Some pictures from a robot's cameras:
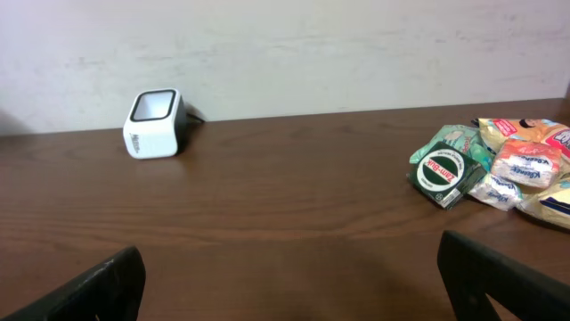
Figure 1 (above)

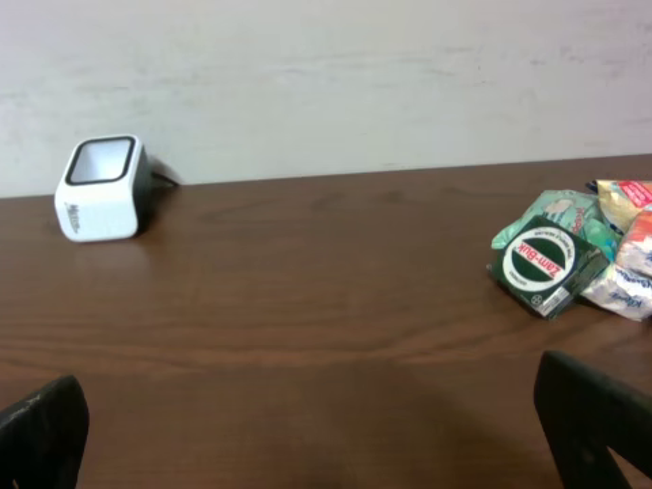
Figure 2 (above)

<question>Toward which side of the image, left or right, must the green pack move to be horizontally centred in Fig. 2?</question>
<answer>left</answer>
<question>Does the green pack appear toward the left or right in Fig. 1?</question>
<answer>right</answer>
